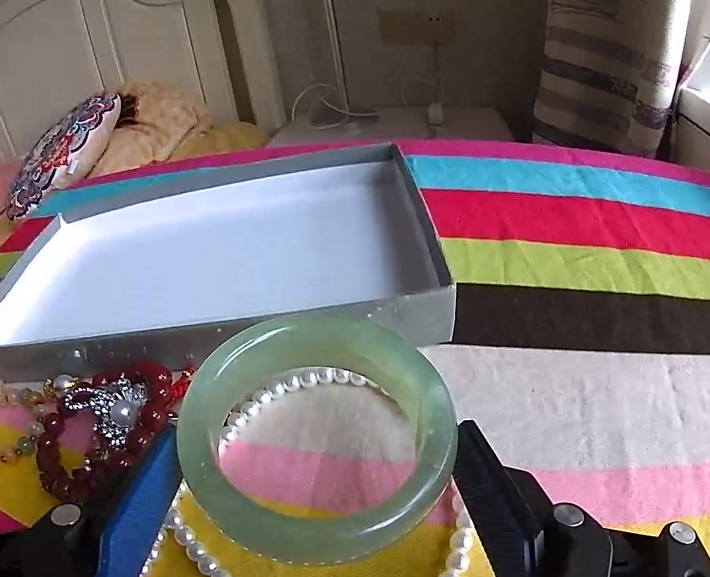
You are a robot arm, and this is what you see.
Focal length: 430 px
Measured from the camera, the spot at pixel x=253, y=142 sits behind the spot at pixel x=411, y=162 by 22.6 inches.
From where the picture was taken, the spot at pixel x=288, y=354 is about 5.1 inches away.
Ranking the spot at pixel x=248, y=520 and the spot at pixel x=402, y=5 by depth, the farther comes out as the spot at pixel x=402, y=5.
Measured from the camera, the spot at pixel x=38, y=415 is 6.6 inches away.
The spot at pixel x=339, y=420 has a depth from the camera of 6.4 inches.
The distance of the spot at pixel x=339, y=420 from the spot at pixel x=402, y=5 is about 38.4 inches.
